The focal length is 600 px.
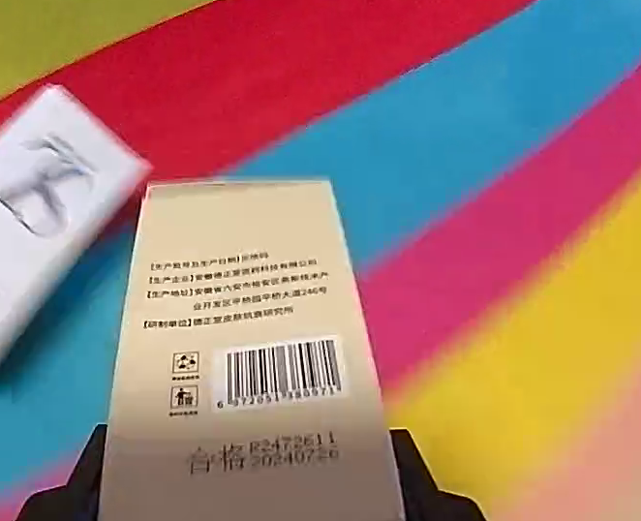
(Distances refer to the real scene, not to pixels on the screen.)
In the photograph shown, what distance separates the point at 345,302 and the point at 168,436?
4.2 centimetres

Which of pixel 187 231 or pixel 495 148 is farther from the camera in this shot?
pixel 495 148

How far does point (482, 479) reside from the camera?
0.130m

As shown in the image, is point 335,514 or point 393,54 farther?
point 393,54

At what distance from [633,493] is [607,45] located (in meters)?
0.198

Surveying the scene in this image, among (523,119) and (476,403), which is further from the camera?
(523,119)

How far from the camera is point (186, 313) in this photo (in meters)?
0.110

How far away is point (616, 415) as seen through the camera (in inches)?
5.21

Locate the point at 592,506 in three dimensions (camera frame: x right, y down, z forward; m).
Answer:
(0.065, 0.057, 0.122)

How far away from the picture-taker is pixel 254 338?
4.21 inches

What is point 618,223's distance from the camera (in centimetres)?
17.4

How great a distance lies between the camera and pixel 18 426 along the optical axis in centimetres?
14.0

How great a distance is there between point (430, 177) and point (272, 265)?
3.41 inches

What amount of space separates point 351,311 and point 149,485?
0.049 meters

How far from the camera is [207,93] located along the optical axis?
20.9cm

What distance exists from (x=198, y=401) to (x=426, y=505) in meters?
0.041

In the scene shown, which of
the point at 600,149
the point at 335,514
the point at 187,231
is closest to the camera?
the point at 335,514

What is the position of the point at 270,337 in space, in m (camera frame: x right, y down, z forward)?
(-0.009, 0.014, 0.107)

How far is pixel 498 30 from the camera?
0.793 feet

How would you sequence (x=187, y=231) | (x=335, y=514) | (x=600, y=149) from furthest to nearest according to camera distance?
(x=600, y=149)
(x=187, y=231)
(x=335, y=514)

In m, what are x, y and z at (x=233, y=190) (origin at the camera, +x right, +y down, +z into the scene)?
(-0.019, -0.016, 0.134)

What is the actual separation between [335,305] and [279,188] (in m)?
0.035

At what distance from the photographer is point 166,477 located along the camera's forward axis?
0.286 ft
